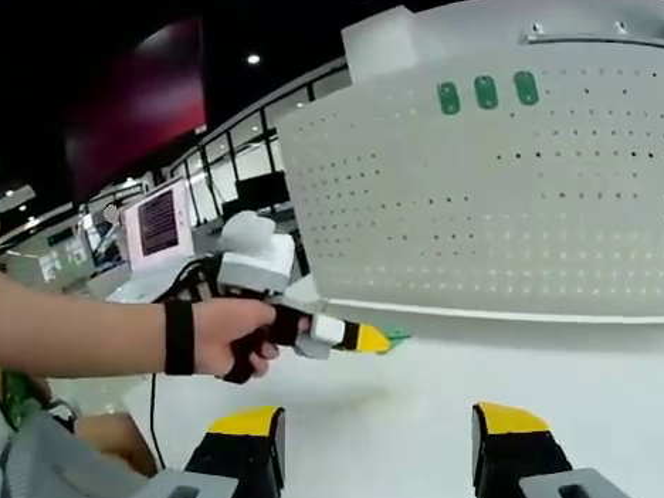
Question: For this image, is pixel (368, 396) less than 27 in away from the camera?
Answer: Yes.

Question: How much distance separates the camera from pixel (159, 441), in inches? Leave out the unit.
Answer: 11.4

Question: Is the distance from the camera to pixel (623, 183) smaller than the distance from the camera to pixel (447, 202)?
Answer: Yes.

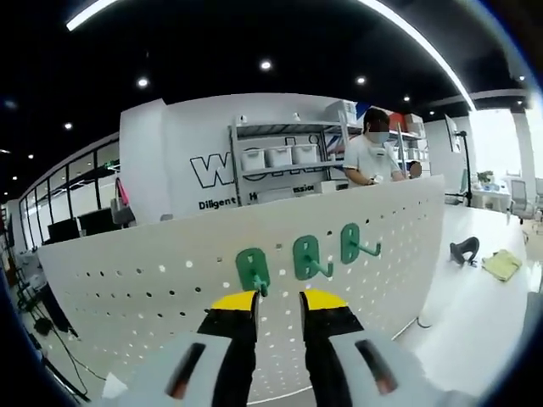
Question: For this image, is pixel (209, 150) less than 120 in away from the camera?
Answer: Yes.

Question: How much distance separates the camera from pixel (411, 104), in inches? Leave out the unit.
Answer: 122.2

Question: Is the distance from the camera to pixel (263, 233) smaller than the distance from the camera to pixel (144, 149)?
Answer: Yes.

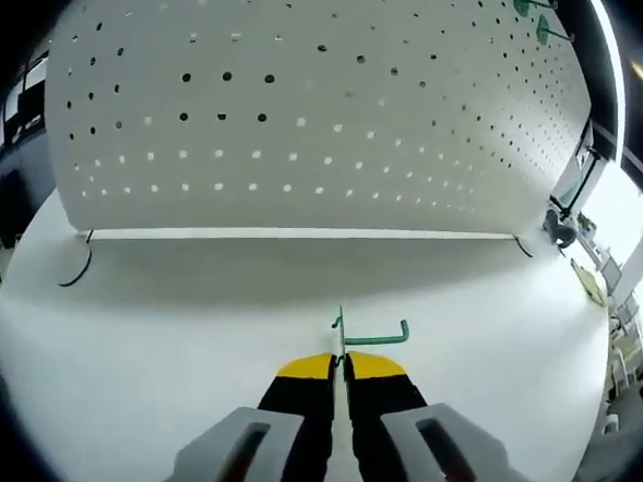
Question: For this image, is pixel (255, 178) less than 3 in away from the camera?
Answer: No.

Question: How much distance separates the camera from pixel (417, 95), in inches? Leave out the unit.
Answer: 5.3

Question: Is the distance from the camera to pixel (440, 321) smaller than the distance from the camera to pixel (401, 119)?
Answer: No.

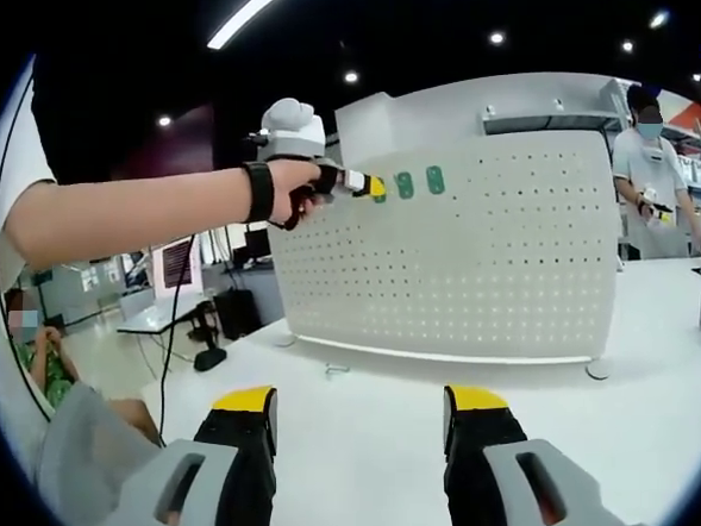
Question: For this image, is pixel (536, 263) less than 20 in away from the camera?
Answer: Yes.

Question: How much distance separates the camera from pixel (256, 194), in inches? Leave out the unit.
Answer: 8.4

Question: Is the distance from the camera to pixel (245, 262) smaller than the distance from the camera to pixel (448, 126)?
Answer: No.

